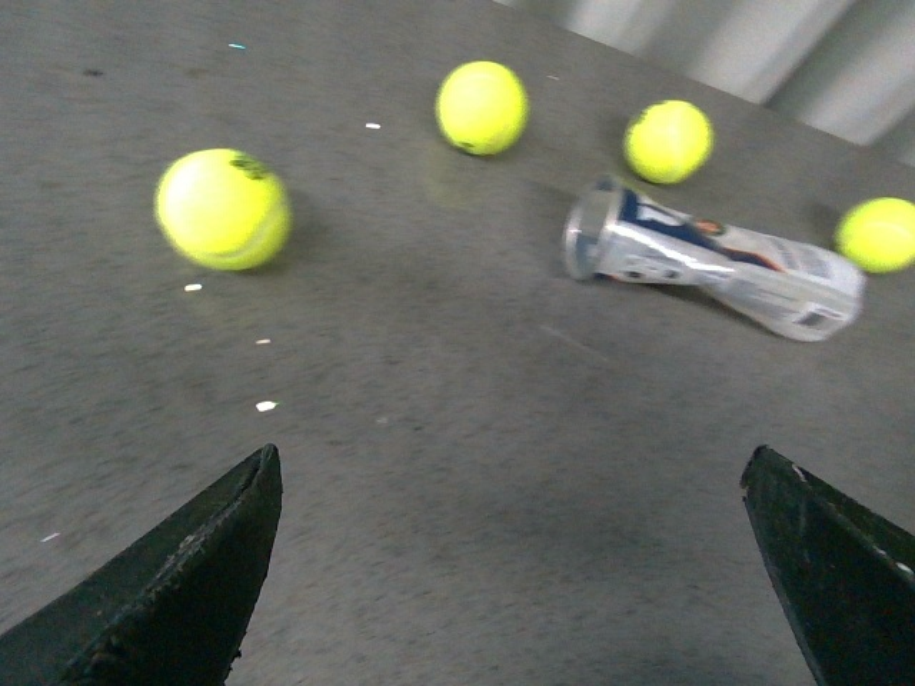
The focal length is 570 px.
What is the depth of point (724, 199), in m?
0.533
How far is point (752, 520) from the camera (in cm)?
10.0
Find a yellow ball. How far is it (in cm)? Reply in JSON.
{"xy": [223, 215], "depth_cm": 28.8}
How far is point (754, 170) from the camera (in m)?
0.578
